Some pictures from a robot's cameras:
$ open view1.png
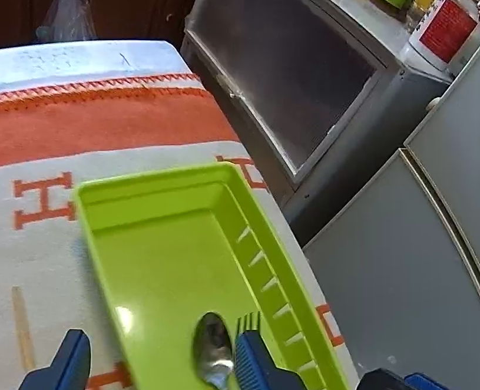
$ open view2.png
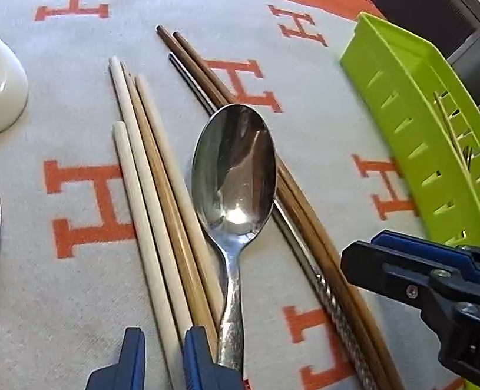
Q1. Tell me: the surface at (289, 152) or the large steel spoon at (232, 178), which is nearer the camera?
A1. It looks like the large steel spoon at (232, 178) is nearer.

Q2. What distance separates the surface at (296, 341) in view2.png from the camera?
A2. Roughly 147mm from the viewpoint.

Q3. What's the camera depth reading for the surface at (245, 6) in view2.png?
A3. About 261mm.

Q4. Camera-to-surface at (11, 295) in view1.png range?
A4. 186mm from the camera.

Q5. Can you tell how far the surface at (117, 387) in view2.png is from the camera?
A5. Somewhere near 76mm.

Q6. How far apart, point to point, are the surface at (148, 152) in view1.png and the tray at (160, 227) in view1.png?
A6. roughly 77mm

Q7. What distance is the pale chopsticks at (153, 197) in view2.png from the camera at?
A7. I'd say 147mm.

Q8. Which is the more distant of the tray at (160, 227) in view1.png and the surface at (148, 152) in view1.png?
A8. The surface at (148, 152) in view1.png sits farther back.

